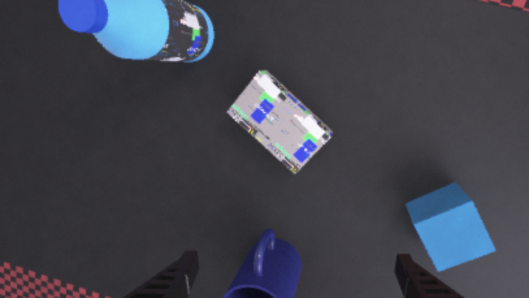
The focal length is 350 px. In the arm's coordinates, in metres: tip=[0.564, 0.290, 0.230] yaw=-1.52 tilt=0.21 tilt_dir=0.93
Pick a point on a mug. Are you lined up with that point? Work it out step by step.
Mug: pixel (268, 279)
Where the gripper would land: (330, 147)
Gap right in the image ≈ -0.057 m
Gap up in the image ≈ -0.131 m
Image right, in the arm's axes = (cos(yaw), sin(yaw)) = (cos(-1.52), sin(-1.52)) = (0.051, -0.999)
Image up, in the arm's axes = (-sin(yaw), cos(yaw)) = (0.999, 0.051)
Move = gap right × image right + gap up × image up = -0.057 × (0.051, -0.999) + (-0.131) × (0.999, 0.051) = (-0.134, 0.050) m
Goal = tip + move = (0.564, 0.290) + (-0.134, 0.050) = (0.430, 0.340) m
Length of the move = √((-0.134)² + 0.050²) = 0.143 m
Lined up (within 0.02 m)? 0.143 ≥ 0.02, so no
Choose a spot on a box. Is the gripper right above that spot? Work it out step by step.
Box: pixel (280, 121)
Where the gripper would land: (330, 147)
Gap right in the image ≈ -0.055 m
Gap up in the image ≈ 0.035 m
Image right, in the arm's axes = (cos(yaw), sin(yaw)) = (cos(-1.52), sin(-1.52)) = (0.051, -0.999)
Image up, in the arm's axes = (-sin(yaw), cos(yaw)) = (0.999, 0.051)
Move = gap right × image right + gap up × image up = -0.055 × (0.051, -0.999) + 0.035 × (0.999, 0.051) = (0.032, 0.057) m
Goal = tip + move = (0.564, 0.290) + (0.032, 0.057) = (0.596, 0.347) m
Length of the move = √(0.032² + 0.057²) = 0.065 m
Lined up (within 0.02 m)? 0.065 ≥ 0.02, so no
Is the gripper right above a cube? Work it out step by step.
Cube: pixel (450, 227)
Where the gripper would land: (330, 147)
Gap right in the image ≈ 0.132 m
Gap up in the image ≈ -0.064 m
Image right, in the arm's axes = (cos(yaw), sin(yaw)) = (cos(-1.52), sin(-1.52)) = (0.051, -0.999)
Image up, in the arm's axes = (-sin(yaw), cos(yaw)) = (0.999, 0.051)
Move = gap right × image right + gap up × image up = 0.132 × (0.051, -0.999) + (-0.064) × (0.999, 0.051) = (-0.057, -0.135) m
Goal = tip + move = (0.564, 0.290) + (-0.057, -0.135) = (0.507, 0.155) m
Length of the move = √((-0.057)² + (-0.135)²) = 0.147 m
Lined up (within 0.02 m)? 0.147 ≥ 0.02, so no
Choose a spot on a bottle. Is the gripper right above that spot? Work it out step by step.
Bottle: pixel (138, 21)
Where the gripper would land: (330, 147)
Gap right in the image ≈ -0.153 m
Gap up in the image ≈ 0.126 m
Image right, in the arm's axes = (cos(yaw), sin(yaw)) = (cos(-1.52), sin(-1.52)) = (0.051, -0.999)
Image up, in the arm's axes = (-sin(yaw), cos(yaw)) = (0.999, 0.051)
Move = gap right × image right + gap up × image up = -0.153 × (0.051, -0.999) + 0.126 × (0.999, 0.051) = (0.118, 0.159) m
Goal = tip + move = (0.564, 0.290) + (0.118, 0.159) = (0.682, 0.449) m
Length of the move = √(0.118² + 0.159²) = 0.198 m
Lined up (within 0.02 m)? 0.198 ≥ 0.02, so no
